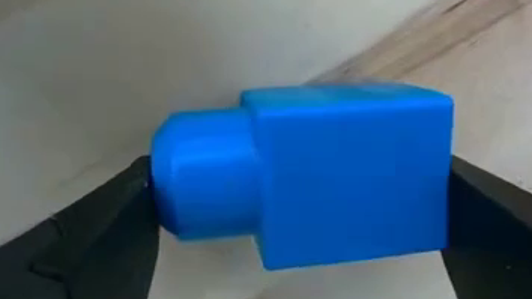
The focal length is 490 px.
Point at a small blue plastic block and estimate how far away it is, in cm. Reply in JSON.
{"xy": [341, 173], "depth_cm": 9.0}
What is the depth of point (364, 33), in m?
0.122
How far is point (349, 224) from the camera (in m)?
0.091
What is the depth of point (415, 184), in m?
0.092
